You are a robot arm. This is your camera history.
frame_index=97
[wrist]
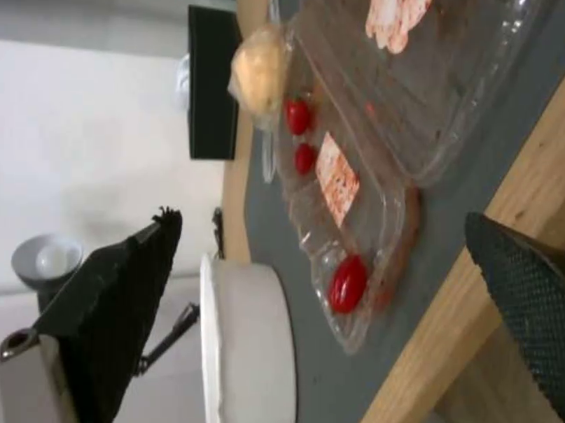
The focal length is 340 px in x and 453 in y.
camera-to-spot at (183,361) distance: 127.2 cm
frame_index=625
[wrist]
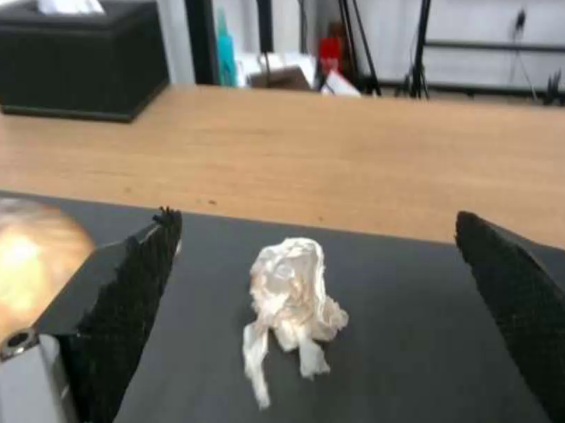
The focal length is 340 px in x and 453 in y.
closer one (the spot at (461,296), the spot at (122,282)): the spot at (122,282)
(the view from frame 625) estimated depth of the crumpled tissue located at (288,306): 21.1 cm
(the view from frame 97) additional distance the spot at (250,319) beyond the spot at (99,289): 29.0 cm
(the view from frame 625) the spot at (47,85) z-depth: 45.5 cm
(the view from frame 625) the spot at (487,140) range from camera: 40.1 cm
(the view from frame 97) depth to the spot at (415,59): 19.4 cm
